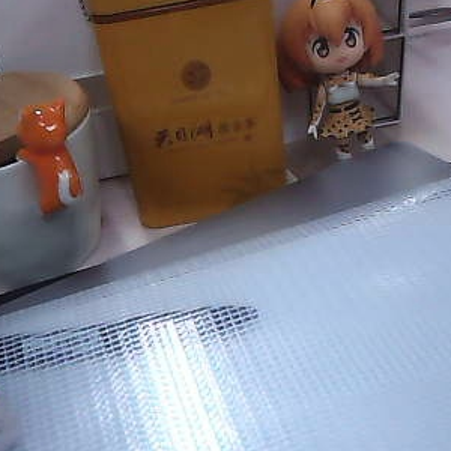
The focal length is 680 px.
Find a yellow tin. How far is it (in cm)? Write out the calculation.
Position in the image: (178, 2)
Endpoints: (110, 90), (274, 59)
Span in pixels = √((274 - 110)² + (90 - 59)²) = 167 px
Actual span ≈ 8.4 cm
Depth = focal length · actual span / span in pixels = 680 · 8.4 / 167 = 34.2 cm
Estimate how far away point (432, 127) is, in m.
0.430
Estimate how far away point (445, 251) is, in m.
0.282
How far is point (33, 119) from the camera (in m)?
0.298
